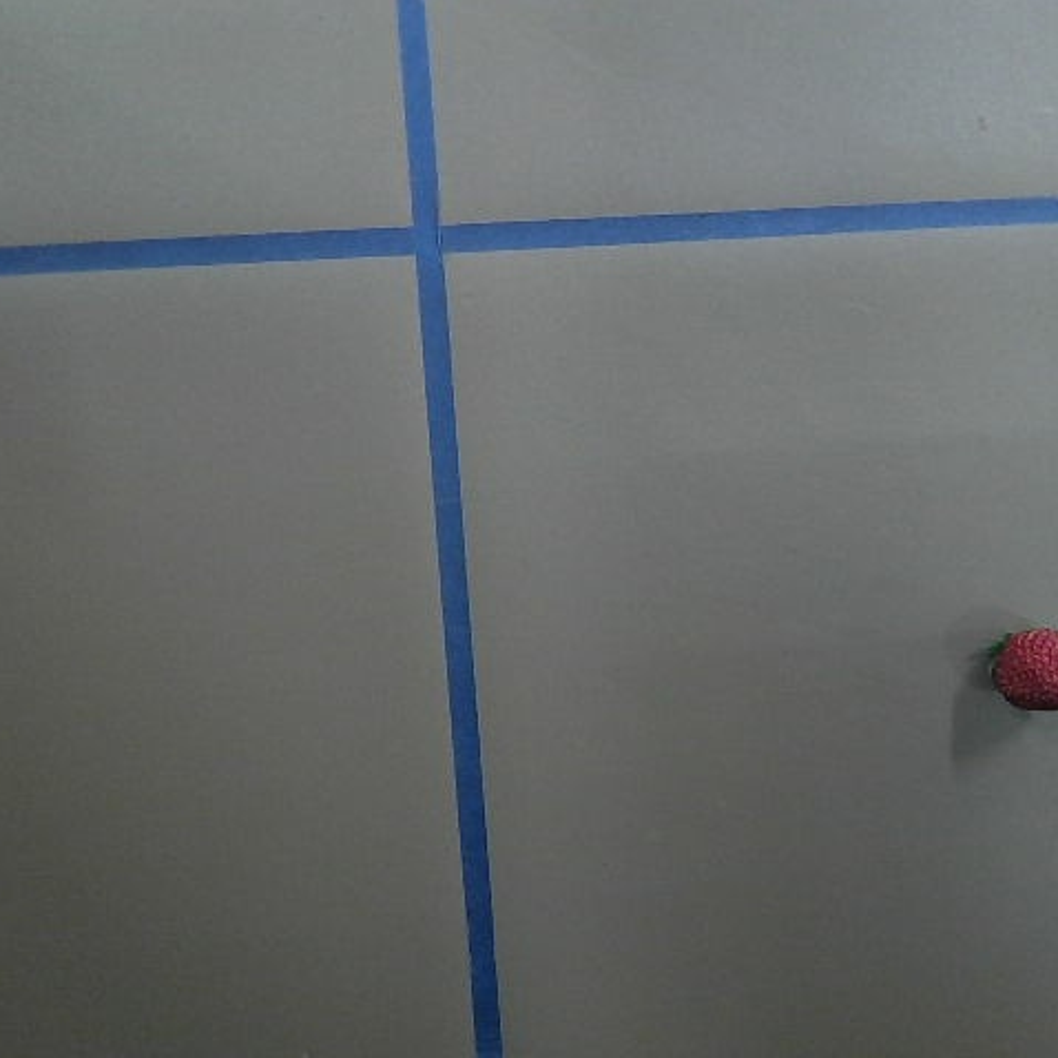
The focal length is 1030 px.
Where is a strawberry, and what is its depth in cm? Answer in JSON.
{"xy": [1036, 665], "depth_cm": 36.3}
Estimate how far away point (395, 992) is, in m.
0.376
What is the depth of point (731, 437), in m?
0.376
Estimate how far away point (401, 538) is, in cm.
36.8
